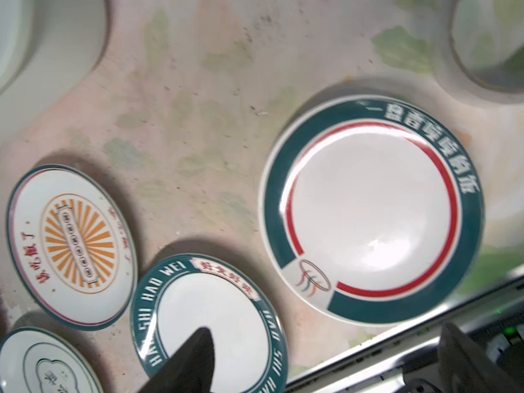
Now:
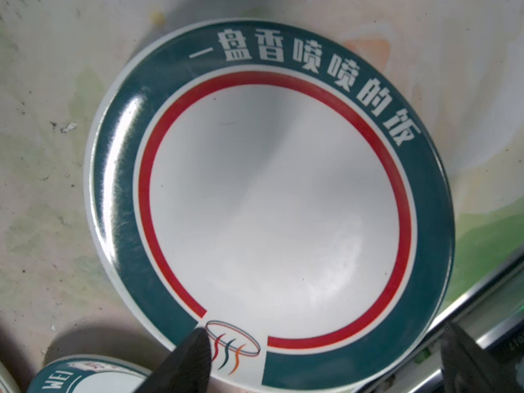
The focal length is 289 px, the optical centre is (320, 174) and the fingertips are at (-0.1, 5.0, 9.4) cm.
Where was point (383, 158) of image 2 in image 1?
[451, 197]
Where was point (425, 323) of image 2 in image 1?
[442, 300]
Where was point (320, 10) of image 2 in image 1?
[441, 108]
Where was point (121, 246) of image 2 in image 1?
[273, 196]
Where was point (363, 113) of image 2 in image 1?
[449, 170]
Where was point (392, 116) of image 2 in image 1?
[465, 176]
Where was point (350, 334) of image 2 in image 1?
[392, 294]
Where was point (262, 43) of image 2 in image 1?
[410, 117]
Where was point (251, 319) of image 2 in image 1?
[331, 267]
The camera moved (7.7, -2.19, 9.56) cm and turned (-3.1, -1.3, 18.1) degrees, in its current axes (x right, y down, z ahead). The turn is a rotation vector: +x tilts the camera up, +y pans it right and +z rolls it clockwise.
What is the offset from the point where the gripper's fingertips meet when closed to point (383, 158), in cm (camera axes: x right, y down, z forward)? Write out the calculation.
In image 1: (451, 197)
Lens distortion: small
Without the rotation = (451, 197) rotated by (3.1, 1.3, -18.1) degrees = (457, 138)
Disparity in x = 457 − 383 = 74 px
Pixels from centre = 457 − 320 = 137 px
Depth = (focal length × move right − pixels from centre × move ahead) / disparity = (289 × 7.7 − 137 × 9.56) / 74 = (2225.3 − 1309.72) / 74 = 915.58 / 74 = 12.4 cm
Right of the camera = (x − centre x) × depth / focal length = (383 − 320) × 12.4 / 289 = 2.7 cm
Down from the camera = (y − centre y) × depth / focal length = (158 − 174) × 12.4 / 289 = -0.7 cm
Offset = (right, down, depth) − fingertips = (2.7, -0.7, 12.4) − (-0.1, 5.0, 9.4) = (2.8, -5.7, 3.0) cm
Between the fingers? no
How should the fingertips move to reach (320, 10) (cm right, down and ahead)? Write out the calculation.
In image 1: (441, 108)
Lens distortion: small
Without the rotation = (441, 108) rotated by (3.1, 1.3, -18.1) degrees = (421, 54)
Disparity in x = 421 − 320 = 101 px
Pixels from centre = 421 − 320 = 101 px
Depth = (focal length × move right − pixels from centre × move ahead) / disparity = (289 × 7.7 − 101 × 9.56) / 101 = (2225.3 − 965.56) / 101 = 1259.74 / 101 = 12.5 cm
Right of the camera ≈ 0.0 cm
Down from the camera ≈ -6.7 cm
Offset = (right, down, depth) − fingertips = (0.0, -6.7, 12.5) − (-0.1, 5.0, 9.4) = (0.1, -11.7, 3.1) cm
Between the fingers? no
